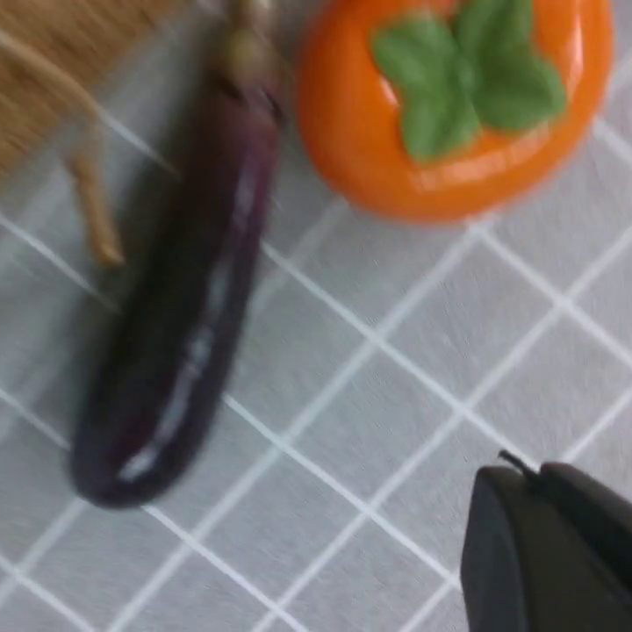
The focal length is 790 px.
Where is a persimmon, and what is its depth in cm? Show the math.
Location: (450, 86)
Edges: (298, 111), (597, 111)
Apparent size = 597 − 298 = 299 px
Actual size ≈ 7.9 cm
Distance from the camera = focal length × actual size ÷ apparent size = 790 × 7.9 ÷ 299 = 20.9 cm
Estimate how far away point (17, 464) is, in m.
0.28
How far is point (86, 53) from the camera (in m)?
0.20
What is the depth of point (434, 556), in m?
0.28
